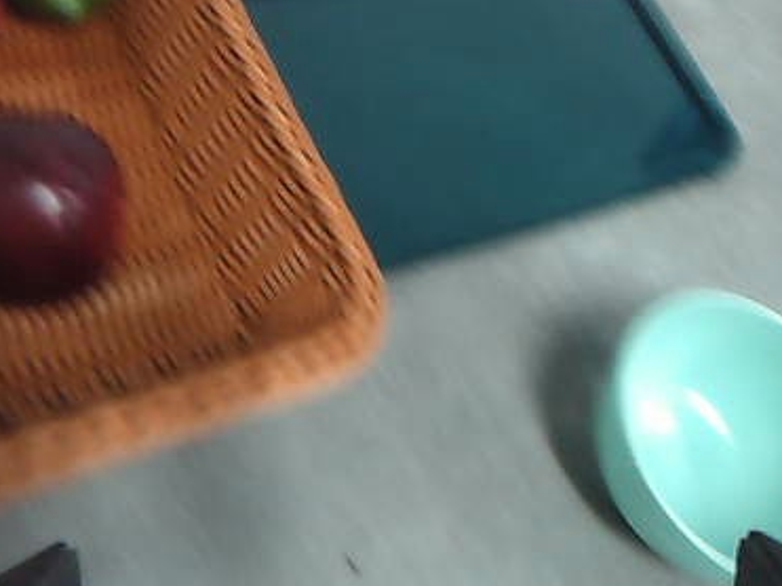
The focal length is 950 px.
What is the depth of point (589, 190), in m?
0.48
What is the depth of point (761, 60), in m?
0.58
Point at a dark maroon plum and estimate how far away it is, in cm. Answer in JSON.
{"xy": [24, 197], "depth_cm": 29.9}
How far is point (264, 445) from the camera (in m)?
0.36
